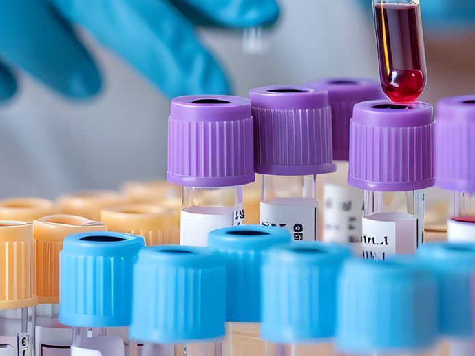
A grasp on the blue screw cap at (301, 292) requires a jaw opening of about 1.9 centimetres.
